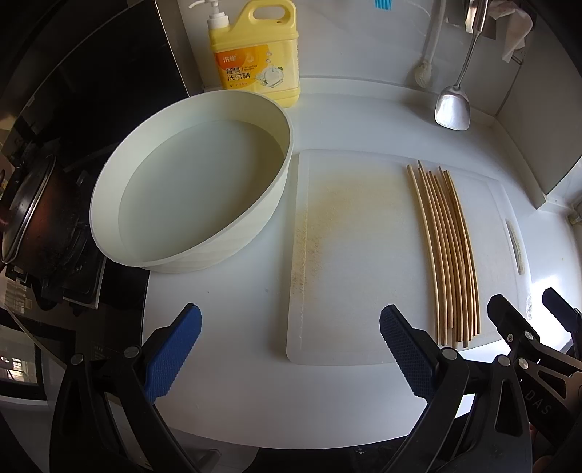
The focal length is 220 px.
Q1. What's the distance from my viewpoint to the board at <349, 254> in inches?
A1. about 9.2 inches

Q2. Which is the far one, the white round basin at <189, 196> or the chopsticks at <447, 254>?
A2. the white round basin

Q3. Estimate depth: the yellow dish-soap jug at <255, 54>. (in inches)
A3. about 9.9 inches

